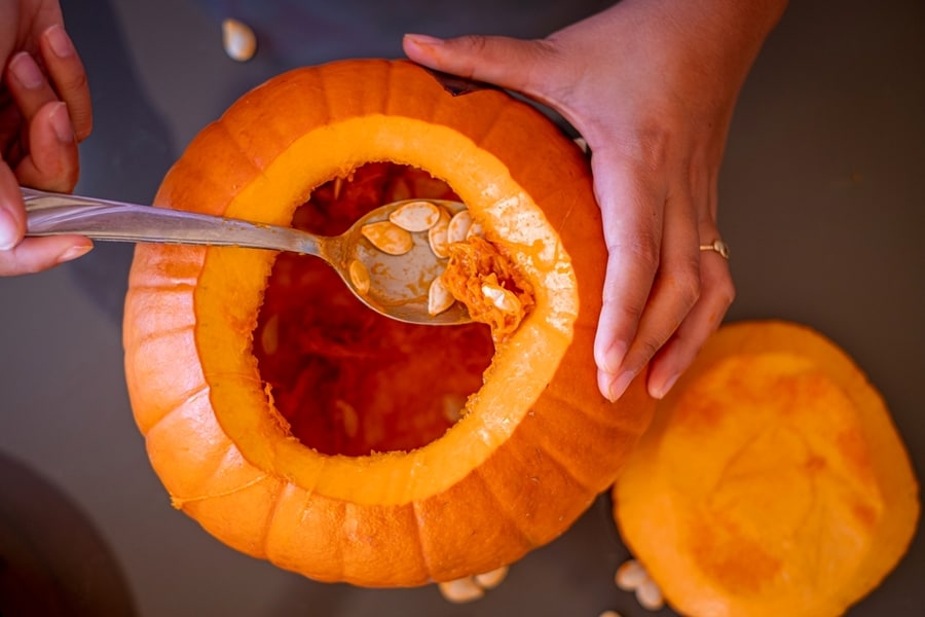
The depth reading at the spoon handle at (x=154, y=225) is 16.9 in.
